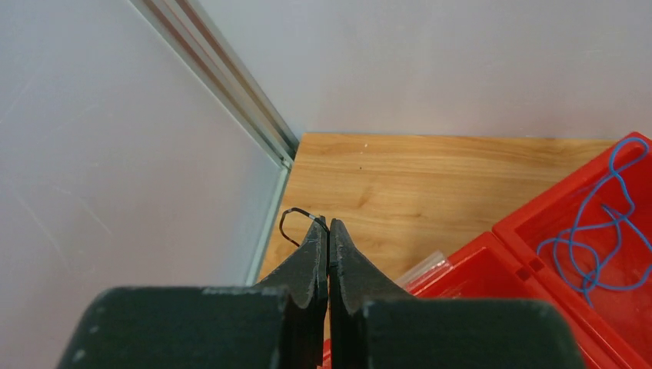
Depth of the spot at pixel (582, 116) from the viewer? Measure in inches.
11.2 in

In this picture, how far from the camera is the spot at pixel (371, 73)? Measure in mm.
302 mm

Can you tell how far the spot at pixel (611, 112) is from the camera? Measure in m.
0.274 m

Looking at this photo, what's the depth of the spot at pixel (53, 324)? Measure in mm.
218 mm

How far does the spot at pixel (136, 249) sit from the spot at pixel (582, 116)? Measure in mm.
393 mm

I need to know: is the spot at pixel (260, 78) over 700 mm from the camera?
no

